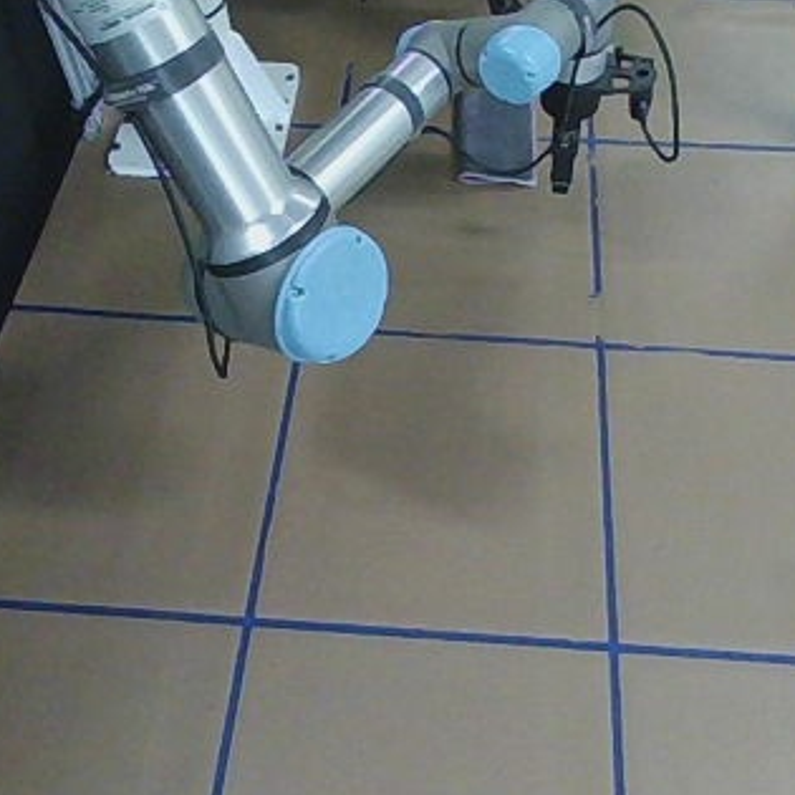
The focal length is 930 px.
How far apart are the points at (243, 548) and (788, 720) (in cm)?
61.5
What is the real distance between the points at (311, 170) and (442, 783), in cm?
62.7
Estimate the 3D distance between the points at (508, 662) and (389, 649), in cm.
12.8
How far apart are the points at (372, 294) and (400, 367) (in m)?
0.427
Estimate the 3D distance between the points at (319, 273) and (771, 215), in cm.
87.9
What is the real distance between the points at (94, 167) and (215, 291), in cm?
72.5
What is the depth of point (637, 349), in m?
1.233
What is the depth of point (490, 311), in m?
1.273
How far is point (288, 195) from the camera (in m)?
0.747
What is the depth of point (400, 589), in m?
1.046
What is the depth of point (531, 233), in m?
1.348
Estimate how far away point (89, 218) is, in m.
1.361
